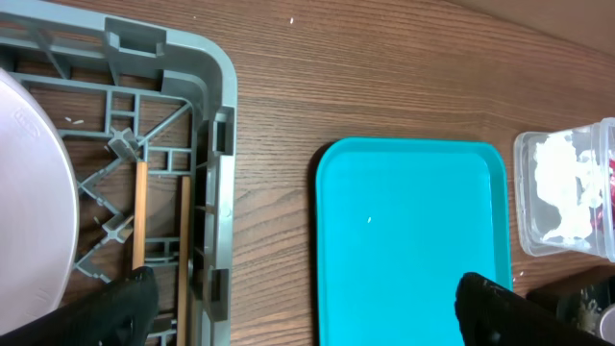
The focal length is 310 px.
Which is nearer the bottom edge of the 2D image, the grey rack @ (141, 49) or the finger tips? the finger tips
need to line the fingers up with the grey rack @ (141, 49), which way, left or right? left
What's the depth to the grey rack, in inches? 7.4
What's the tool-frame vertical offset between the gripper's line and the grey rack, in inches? 2.3 up
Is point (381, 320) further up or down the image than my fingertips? down
